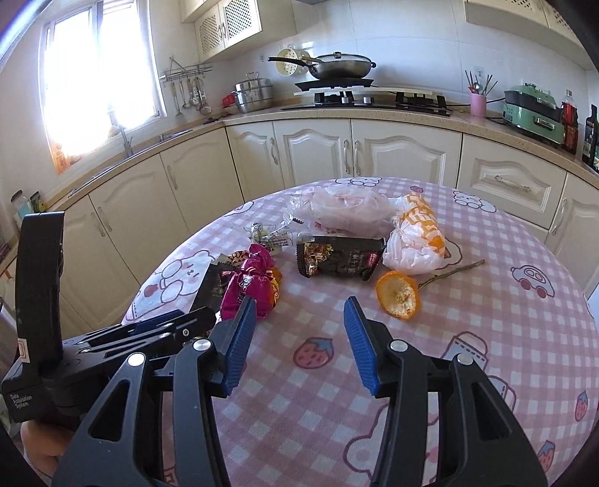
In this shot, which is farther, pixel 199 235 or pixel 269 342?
pixel 199 235

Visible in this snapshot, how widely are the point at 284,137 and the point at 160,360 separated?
106.7 centimetres

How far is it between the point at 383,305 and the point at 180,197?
4.086 ft

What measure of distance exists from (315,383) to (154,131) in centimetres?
184.6

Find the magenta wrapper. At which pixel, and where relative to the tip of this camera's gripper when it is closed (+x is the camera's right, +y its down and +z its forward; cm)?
(249, 282), offset (-3.9, -0.6, 4.5)

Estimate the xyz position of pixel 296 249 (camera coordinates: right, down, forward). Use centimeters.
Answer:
(-0.3, 0.6, 26.1)

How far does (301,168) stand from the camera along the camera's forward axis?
41.11 inches

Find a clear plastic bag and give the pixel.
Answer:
(340, 207)

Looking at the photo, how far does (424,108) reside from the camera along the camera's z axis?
0.705 metres

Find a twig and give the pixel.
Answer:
[454,271]

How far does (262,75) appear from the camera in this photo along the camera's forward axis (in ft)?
4.671

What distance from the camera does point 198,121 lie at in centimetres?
154.9

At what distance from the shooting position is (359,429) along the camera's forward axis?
0.107 metres

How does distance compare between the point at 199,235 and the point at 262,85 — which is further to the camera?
the point at 262,85

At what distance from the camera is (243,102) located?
53.98 inches

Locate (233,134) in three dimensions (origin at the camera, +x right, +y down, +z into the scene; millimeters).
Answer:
(-380, -636, 1201)

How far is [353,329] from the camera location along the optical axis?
10.1cm

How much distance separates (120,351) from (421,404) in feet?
0.443

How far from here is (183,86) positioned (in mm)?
1331

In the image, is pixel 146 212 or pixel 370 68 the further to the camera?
pixel 146 212
